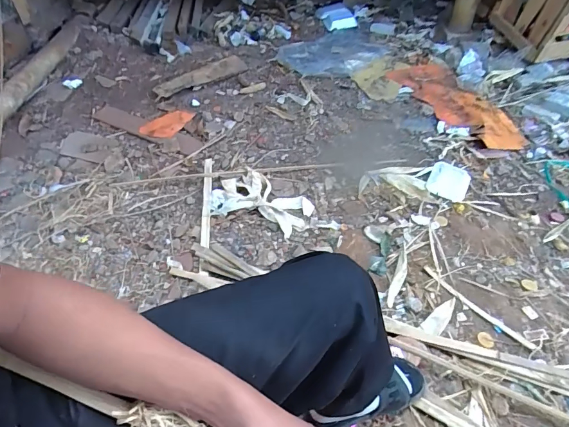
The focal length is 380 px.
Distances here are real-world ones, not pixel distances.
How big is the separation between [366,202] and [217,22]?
1298mm

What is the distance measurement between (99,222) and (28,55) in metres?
1.07

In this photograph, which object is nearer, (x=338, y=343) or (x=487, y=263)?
(x=338, y=343)

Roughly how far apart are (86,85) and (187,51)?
0.47 metres

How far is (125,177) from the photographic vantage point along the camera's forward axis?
1276 mm

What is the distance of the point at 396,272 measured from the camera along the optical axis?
1008 mm

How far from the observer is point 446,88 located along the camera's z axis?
161.5 centimetres

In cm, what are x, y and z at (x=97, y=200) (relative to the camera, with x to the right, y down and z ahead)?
(-58.8, -4.0, 120.2)

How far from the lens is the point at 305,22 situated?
2034 mm

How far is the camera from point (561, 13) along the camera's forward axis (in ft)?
4.85

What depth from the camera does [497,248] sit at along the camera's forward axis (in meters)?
1.08

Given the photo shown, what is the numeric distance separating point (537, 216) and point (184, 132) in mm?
1217

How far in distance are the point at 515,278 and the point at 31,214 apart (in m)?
1.40

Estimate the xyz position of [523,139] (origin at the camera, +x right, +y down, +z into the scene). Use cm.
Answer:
(87.6, -27.3, 140.5)

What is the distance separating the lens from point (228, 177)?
4.115 ft

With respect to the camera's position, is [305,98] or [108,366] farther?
[305,98]

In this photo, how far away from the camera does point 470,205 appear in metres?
1.19

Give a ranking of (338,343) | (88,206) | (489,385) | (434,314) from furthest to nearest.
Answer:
(88,206) > (434,314) > (489,385) > (338,343)

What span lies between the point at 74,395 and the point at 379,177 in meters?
1.09

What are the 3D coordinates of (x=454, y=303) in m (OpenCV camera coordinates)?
(0.417, 0.222, 0.940)

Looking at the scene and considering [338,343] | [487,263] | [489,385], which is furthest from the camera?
[487,263]

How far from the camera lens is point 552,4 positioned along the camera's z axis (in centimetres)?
150.9

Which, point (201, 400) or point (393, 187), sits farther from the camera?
point (393, 187)
